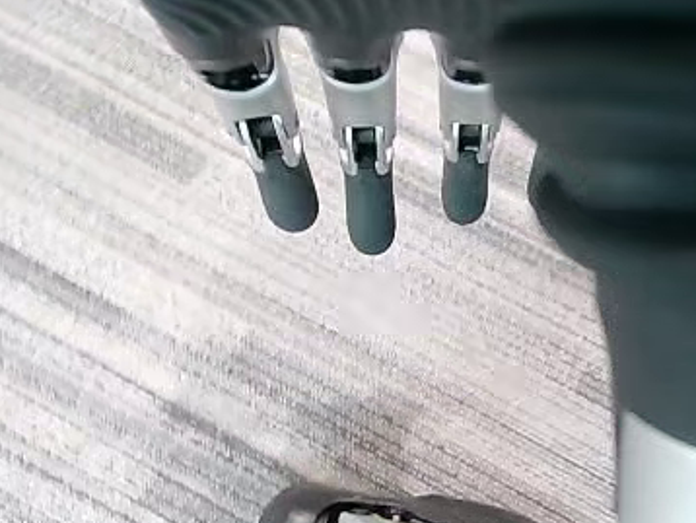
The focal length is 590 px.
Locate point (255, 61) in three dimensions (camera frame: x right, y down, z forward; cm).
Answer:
(-1.7, -3.8, 12.1)

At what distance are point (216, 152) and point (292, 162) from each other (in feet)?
1.12

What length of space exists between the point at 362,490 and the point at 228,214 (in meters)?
0.23

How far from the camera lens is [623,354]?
2.26 inches

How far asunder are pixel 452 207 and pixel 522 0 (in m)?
0.14

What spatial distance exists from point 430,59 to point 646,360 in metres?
0.50

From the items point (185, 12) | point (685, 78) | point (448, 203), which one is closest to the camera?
point (685, 78)

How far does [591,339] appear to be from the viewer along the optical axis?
0.42 m

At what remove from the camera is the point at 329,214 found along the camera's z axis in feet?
1.54

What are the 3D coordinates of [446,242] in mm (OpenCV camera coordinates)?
(79, -15, 459)

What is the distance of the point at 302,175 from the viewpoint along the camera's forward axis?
16.8cm

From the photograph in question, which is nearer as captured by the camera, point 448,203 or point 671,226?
point 671,226

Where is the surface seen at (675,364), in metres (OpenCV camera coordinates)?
(0.031, 0.010, 0.051)

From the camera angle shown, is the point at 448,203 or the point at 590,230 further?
the point at 448,203

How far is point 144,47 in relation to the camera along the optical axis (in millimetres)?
519

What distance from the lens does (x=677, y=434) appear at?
0.06 m

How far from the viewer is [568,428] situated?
40.1cm

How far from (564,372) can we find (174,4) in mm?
395

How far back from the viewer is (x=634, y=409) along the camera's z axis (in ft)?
0.19

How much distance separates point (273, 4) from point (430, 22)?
0.02m

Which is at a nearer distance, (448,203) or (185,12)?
(185,12)

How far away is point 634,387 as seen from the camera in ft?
0.19

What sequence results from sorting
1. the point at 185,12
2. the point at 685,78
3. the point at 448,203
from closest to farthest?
the point at 685,78 < the point at 185,12 < the point at 448,203
